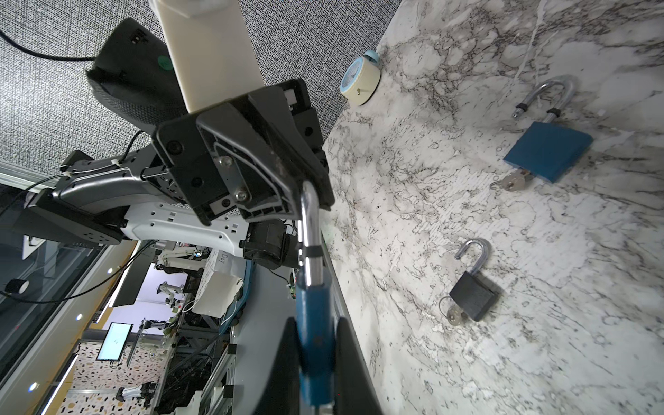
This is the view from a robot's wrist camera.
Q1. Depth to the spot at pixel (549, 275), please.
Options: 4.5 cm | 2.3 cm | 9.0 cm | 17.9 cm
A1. 17.9 cm

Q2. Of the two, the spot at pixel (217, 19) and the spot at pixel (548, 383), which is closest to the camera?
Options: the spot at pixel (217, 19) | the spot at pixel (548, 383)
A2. the spot at pixel (217, 19)

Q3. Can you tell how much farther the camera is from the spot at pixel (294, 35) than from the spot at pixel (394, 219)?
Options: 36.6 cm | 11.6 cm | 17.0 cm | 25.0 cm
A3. 25.0 cm

